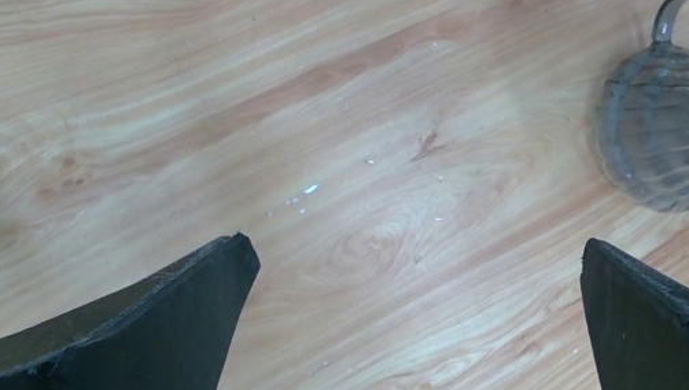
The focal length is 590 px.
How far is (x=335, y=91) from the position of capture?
0.347 metres

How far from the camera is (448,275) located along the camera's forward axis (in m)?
0.360

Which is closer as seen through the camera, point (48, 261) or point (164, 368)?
point (164, 368)

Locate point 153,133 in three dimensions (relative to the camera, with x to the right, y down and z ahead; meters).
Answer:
(-0.101, -0.033, 0.330)

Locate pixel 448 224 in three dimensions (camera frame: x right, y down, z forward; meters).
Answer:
(0.064, 0.018, 0.360)

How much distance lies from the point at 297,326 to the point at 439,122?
0.146 m

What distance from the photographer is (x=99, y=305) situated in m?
0.103

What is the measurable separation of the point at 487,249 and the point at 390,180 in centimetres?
7.6

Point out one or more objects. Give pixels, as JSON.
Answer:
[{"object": "glass carafe", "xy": [654, 127]}]

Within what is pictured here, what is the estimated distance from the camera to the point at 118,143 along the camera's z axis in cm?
32.7

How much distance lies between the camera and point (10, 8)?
0.317m

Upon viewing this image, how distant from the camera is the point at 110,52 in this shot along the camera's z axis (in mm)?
326

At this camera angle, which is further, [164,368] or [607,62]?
[607,62]

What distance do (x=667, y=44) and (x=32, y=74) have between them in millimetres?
368

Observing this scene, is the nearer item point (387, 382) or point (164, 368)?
point (164, 368)

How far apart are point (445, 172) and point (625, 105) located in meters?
0.118

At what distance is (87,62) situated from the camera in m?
0.324

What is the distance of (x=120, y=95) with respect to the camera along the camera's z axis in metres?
0.327
